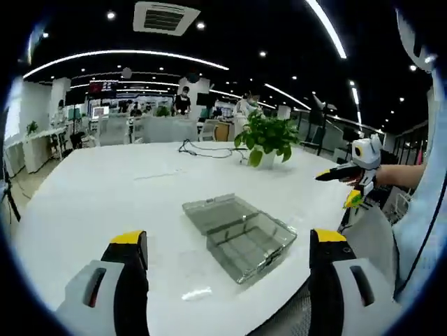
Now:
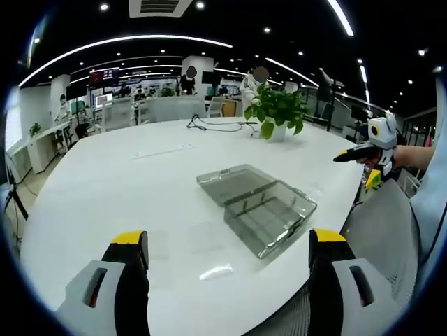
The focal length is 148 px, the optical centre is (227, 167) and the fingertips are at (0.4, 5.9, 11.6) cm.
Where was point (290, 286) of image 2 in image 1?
[267, 310]
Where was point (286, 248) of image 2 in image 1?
[263, 275]
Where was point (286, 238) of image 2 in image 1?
[264, 266]
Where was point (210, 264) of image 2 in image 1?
[192, 287]
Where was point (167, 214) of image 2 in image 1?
[153, 238]
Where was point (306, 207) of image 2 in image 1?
[287, 237]
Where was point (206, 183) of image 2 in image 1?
[191, 211]
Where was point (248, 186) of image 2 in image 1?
[231, 216]
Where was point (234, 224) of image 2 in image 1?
[216, 252]
